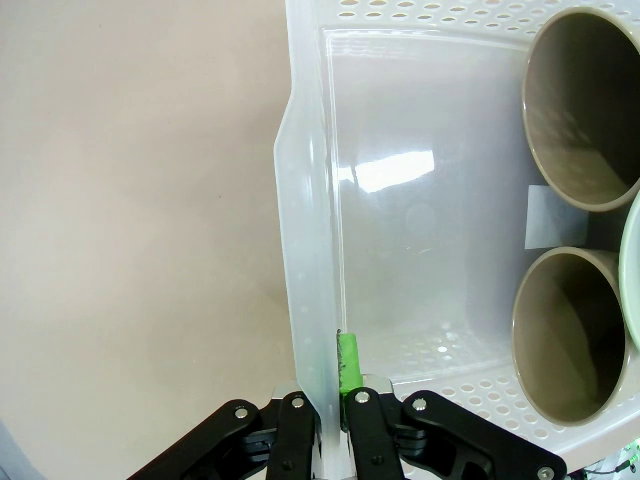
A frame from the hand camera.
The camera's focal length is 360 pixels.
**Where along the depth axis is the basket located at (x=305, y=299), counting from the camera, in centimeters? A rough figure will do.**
10 cm or so.

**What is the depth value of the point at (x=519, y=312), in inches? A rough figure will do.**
I'd say 6 in.

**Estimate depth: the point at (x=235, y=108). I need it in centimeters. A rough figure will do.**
Roughly 18 cm from the viewpoint.

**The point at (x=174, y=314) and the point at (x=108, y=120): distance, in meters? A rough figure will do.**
0.13 m

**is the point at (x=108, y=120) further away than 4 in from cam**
Yep

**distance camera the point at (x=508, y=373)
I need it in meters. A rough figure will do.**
Around 0.19 m.

